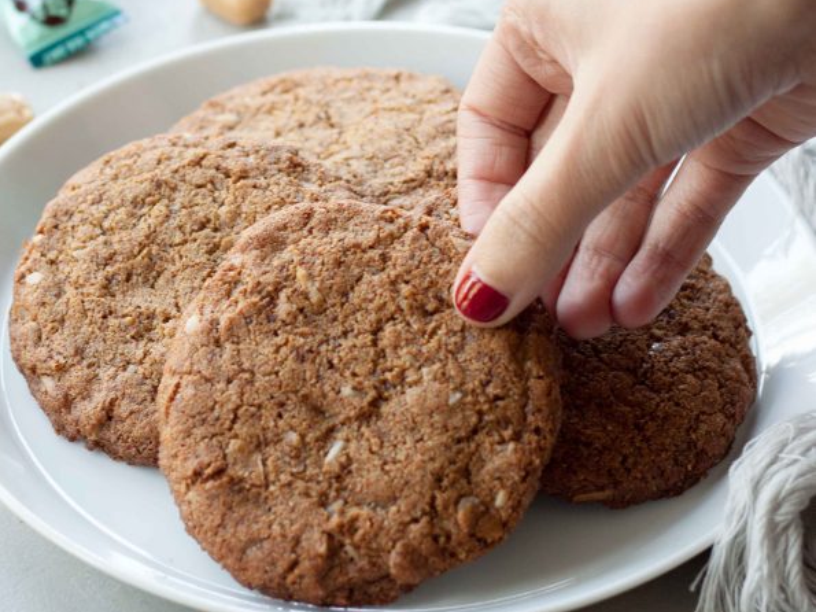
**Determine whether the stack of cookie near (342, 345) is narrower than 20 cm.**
yep

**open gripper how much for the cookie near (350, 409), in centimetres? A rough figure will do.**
approx. 9 cm

